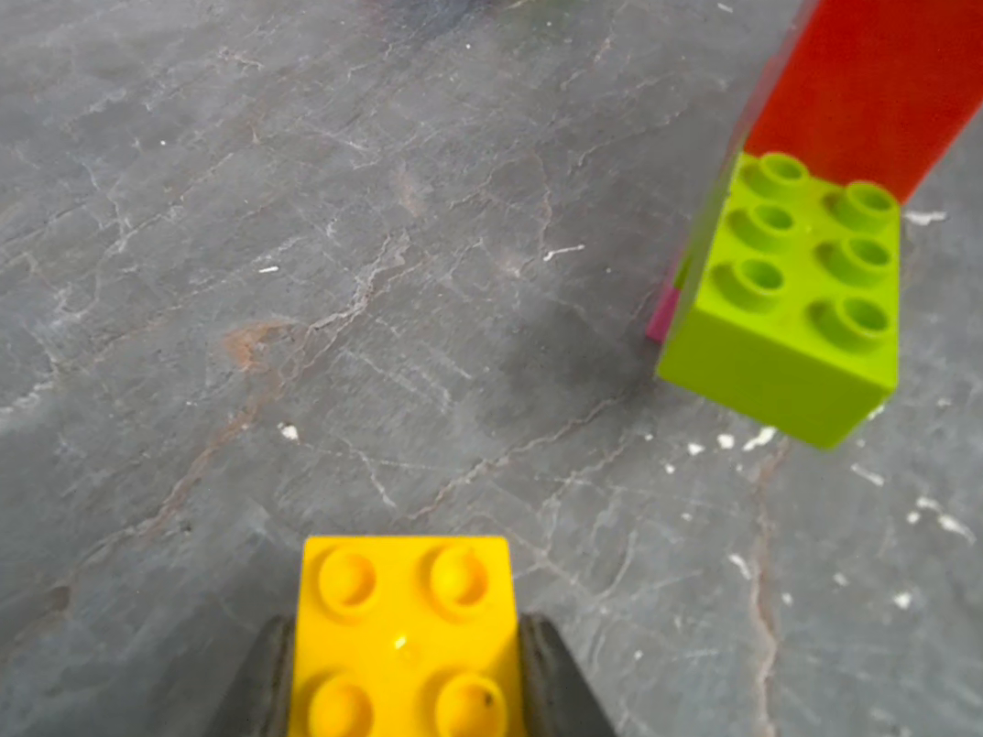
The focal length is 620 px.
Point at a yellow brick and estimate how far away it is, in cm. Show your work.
Location: (407, 728)
Opposite edges: (293, 671), (519, 671)
Span in pixels = 519 − 293 = 226 px
Physical span ≈ 3.1 cm
Distance = focal length × physical span / span in pixels = 620 × 3.1 / 226 = 8.5 cm
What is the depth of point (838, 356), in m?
0.099
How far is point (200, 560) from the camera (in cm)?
13.0
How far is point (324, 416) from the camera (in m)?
0.154
